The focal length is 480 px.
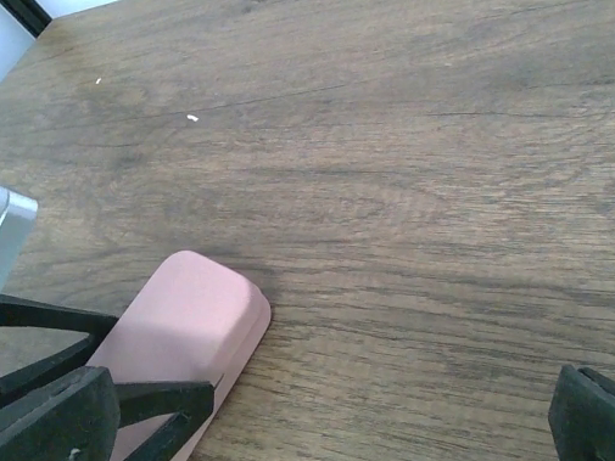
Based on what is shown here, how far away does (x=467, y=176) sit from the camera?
0.817ft

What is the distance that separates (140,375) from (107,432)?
14.3 centimetres

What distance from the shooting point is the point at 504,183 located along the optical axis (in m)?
0.237

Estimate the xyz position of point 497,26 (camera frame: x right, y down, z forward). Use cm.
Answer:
(12.5, -13.4, 30.3)

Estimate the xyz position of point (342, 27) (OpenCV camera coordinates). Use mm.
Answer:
(28, -163, 376)

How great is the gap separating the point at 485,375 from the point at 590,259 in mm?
68

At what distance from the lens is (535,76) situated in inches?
10.54

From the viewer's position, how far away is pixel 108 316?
26.3 cm

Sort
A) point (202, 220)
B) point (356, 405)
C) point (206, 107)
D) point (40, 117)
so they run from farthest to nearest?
point (40, 117), point (206, 107), point (202, 220), point (356, 405)

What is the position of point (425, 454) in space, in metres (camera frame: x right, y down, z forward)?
(0.047, 0.089, 0.186)

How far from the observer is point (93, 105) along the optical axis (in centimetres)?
48.2

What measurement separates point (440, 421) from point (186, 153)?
0.266 meters

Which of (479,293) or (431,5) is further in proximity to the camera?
(431,5)

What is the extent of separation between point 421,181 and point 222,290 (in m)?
0.121

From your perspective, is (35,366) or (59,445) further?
(35,366)

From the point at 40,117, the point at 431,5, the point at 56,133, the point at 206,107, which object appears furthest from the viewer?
the point at 40,117

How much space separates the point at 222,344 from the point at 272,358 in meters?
0.031

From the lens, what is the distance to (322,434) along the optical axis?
208mm

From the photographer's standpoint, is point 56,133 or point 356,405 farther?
point 56,133

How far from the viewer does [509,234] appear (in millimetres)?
222

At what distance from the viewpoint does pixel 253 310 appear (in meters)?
0.230

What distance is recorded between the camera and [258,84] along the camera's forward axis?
1.243 ft

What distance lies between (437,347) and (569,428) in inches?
4.80
